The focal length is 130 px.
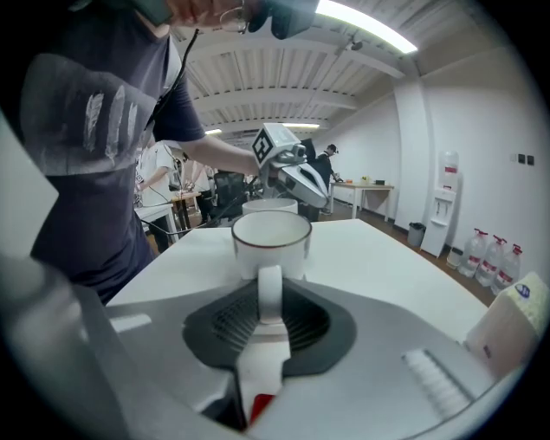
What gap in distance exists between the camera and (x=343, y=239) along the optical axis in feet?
0.997

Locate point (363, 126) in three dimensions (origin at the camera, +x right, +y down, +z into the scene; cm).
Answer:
(183.0, -193.7, 207.8)

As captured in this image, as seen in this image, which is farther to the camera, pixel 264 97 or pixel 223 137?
pixel 223 137

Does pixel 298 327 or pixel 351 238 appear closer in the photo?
pixel 298 327

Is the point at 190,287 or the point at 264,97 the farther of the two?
the point at 264,97

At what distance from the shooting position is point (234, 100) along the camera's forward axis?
6.867ft

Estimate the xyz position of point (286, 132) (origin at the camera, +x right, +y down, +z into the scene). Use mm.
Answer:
(22, -170, 226)

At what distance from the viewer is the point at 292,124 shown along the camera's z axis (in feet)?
10.560

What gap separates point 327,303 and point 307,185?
0.567ft

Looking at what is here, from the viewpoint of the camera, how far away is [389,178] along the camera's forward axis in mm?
1808

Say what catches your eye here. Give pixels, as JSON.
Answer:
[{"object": "white cup", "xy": [271, 239]}, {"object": "cream cup", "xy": [268, 204]}]

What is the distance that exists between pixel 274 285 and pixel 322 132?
4.780 m

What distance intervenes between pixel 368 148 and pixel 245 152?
115.85 inches

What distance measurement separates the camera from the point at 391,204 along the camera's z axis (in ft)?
6.077

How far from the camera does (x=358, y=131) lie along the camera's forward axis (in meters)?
2.255

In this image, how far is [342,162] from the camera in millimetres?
2986

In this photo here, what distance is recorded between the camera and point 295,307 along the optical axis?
0.281ft

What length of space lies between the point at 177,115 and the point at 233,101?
3030mm
